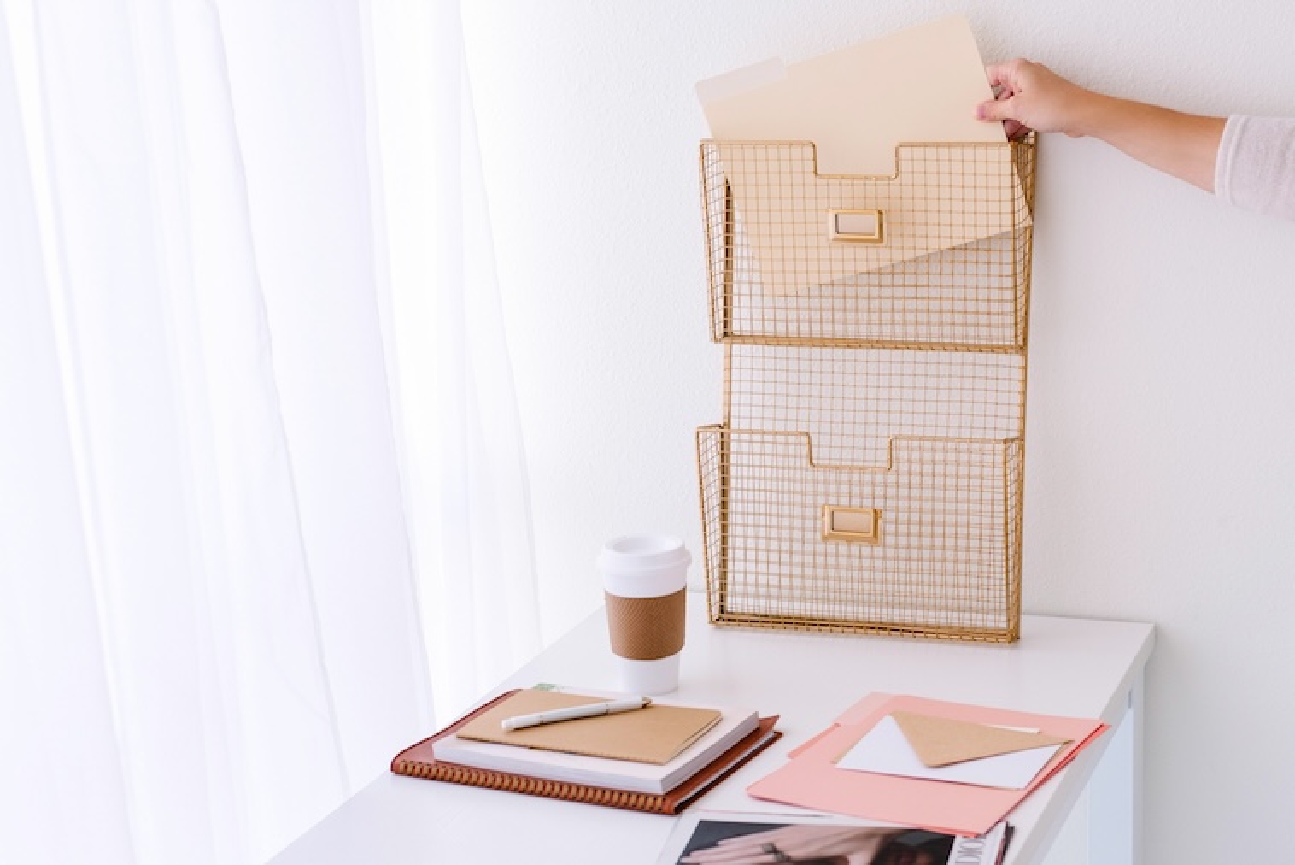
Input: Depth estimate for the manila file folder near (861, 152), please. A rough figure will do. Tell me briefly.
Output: About 2.3 metres.
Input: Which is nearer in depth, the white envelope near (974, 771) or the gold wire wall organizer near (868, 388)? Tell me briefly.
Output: That would be the white envelope.
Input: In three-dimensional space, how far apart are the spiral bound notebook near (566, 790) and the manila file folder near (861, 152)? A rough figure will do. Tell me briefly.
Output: My estimate is 0.7 metres.
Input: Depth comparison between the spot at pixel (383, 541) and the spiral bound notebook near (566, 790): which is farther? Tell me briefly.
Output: My answer is the spot at pixel (383, 541).
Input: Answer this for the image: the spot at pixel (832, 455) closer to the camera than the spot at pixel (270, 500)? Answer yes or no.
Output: no
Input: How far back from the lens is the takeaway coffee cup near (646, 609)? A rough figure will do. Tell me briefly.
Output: It's 2.2 metres away.
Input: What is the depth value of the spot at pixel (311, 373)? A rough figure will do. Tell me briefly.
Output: The spot at pixel (311, 373) sits about 2.2 metres away.
